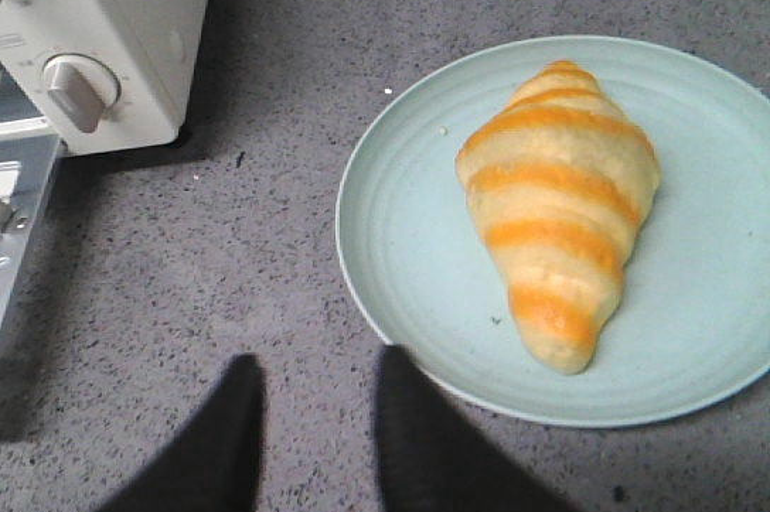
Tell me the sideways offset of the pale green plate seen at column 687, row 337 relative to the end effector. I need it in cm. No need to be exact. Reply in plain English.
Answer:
From here, 15 cm right.
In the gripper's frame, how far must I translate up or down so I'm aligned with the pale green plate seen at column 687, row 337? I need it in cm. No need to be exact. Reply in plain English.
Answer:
Shift 7 cm down.
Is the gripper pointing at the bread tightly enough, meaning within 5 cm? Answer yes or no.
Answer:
no
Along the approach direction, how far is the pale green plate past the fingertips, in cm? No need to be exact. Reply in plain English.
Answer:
Approx. 14 cm.
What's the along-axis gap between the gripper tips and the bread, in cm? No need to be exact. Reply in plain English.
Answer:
Close to 17 cm.
